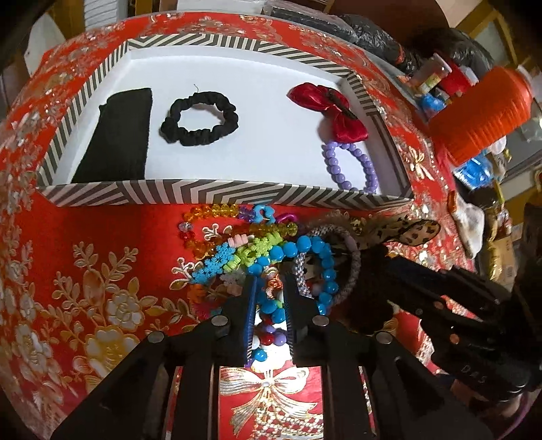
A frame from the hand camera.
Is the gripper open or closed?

The gripper is open, with a gap between its two fingers.

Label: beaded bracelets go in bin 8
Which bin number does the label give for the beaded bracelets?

The label says the beaded bracelets go in bin 8.

Pick the nearer of point (214, 275) and point (344, 206). Reply in plain English.

That's point (214, 275).

Need depth of the striped tray at (216, 196) from the camera. (in inches) Reply in plain English.

About 5.1 inches.

Report the depth value at point (240, 353). (in inches) Reply in plain English.

The camera is 2.6 inches from point (240, 353).

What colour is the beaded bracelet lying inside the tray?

Light purple

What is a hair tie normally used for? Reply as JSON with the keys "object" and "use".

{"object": "hair tie", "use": "holding hair in place"}

